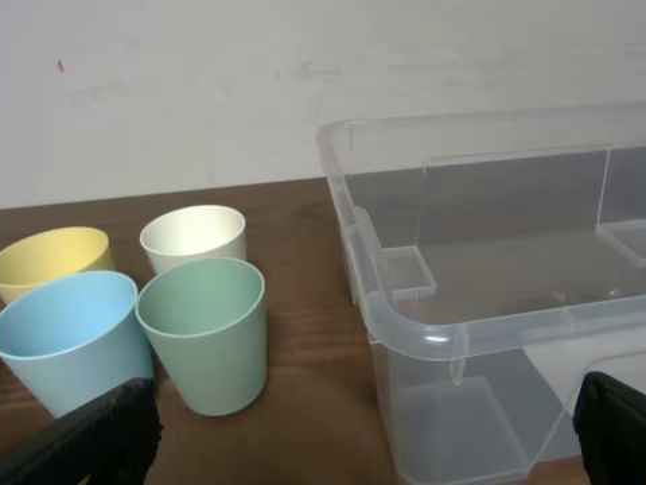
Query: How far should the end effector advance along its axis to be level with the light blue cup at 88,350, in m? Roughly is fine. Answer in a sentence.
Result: The light blue cup at 88,350 lies ahead of the gripper tips, along the gripper axis, by 0.12 meters.
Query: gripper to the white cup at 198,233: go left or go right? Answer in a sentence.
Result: To reach the white cup at 198,233, the hand has to go left.
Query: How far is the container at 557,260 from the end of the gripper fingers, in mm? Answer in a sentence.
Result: The separation between the fingertips and the container at 557,260 measures 384 millimeters.
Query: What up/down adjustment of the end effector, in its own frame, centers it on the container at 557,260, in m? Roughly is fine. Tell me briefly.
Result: The gripper should go 0.13 meters down.
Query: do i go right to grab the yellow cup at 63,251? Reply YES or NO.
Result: NO
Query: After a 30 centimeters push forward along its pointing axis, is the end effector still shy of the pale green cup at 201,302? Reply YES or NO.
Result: NO
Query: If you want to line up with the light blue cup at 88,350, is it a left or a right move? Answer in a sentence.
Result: In this image, the light blue cup at 88,350 sits on the gripper's left.
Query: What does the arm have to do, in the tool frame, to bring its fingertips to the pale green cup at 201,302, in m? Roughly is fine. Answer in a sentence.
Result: Move 0.11 meters to the left, 0.10 meters down and 0.19 meters forward.
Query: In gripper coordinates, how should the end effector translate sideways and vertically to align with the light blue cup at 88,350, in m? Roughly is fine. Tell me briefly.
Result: It's 0.15 meters to the left and 0.08 meters down.
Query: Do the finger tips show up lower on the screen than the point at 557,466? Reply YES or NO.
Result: NO.
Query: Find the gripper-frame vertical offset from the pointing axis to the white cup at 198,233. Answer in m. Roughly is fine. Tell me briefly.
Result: You'd move 0.08 meters down.
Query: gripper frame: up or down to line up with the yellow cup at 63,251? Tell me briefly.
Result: Move the gripper down.
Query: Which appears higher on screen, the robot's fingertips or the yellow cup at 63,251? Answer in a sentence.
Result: The yellow cup at 63,251 is higher in the image.
